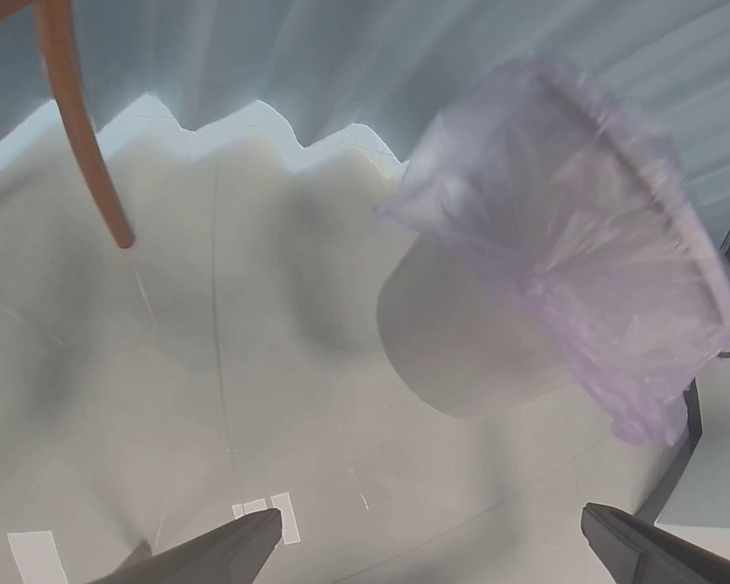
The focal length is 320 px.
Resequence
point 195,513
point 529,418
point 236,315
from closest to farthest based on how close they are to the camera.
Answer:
point 195,513, point 236,315, point 529,418

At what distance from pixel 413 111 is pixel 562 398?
0.77 metres

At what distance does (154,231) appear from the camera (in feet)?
1.49

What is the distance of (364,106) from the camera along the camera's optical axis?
608mm

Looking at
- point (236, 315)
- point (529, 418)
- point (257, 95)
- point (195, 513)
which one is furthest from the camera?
point (529, 418)

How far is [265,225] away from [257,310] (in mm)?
146

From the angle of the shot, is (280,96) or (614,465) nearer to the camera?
(280,96)

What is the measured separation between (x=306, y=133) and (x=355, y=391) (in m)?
0.45

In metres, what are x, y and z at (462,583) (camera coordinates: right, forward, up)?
(0.162, 0.423, -0.533)

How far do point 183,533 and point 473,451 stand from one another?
50.6cm

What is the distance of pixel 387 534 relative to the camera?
42.1 cm

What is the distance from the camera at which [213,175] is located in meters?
0.52

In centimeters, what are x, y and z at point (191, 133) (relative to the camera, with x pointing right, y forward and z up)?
(-30.6, 52.9, 28.2)

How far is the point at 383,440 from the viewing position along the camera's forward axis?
486 millimetres

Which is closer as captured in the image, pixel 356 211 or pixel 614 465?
pixel 356 211

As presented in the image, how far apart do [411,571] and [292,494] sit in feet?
0.82

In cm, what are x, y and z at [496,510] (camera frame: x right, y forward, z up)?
(25.6, 51.4, -43.5)

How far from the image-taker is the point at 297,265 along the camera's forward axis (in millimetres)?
536

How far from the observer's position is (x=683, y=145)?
57.2cm

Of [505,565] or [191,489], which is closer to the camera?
[191,489]

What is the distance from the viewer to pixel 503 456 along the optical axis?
0.57 metres

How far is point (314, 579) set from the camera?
1.159 ft

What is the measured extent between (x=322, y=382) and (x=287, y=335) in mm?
89
